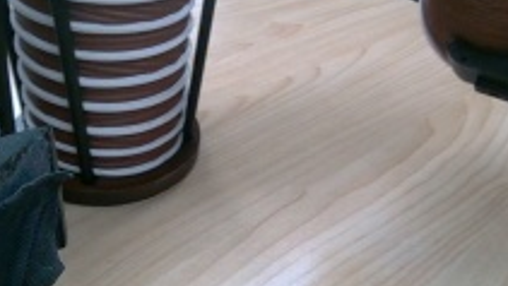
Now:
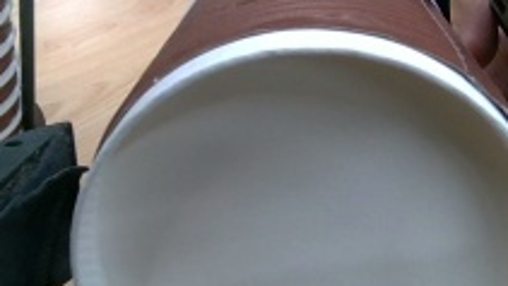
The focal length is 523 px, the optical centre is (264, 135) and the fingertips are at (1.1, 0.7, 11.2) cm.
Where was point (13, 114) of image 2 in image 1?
[179, 116]
